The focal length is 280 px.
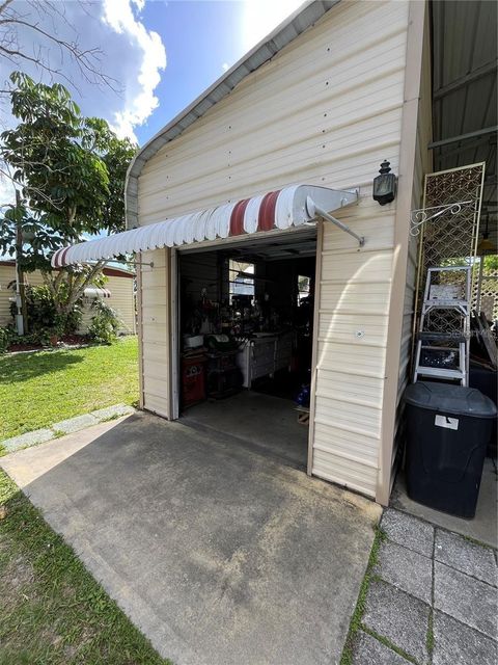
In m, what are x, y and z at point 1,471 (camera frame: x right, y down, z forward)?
(-2.56, 1.43, 2.90)

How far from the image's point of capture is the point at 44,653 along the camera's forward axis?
4.61 ft

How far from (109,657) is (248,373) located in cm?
435

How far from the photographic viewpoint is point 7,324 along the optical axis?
9.49 metres

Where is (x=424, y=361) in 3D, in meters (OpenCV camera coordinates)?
(2.06, 0.33, 3.28)

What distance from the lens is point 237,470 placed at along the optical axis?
2967 millimetres

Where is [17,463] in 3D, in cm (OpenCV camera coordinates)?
(-250, 142, 302)

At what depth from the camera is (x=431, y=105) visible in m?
3.44

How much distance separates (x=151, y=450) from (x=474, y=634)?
3.01 meters

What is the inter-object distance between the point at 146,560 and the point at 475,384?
3.72 metres

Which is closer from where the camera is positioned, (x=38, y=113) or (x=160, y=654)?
(x=160, y=654)

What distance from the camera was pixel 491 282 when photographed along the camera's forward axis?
8039mm

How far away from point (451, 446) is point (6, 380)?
7.48 metres

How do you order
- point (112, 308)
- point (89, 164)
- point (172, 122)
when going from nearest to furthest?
point (172, 122), point (89, 164), point (112, 308)

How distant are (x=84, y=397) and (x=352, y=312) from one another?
15.6ft

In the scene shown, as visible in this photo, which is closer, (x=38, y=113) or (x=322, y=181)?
(x=322, y=181)

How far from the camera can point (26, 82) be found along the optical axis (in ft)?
20.0

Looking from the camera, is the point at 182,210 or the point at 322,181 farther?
the point at 182,210

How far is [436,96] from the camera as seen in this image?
339 cm

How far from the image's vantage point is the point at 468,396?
234 cm

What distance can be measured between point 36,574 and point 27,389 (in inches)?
179

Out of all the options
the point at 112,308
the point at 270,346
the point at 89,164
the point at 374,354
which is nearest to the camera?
the point at 374,354

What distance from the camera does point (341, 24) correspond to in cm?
235
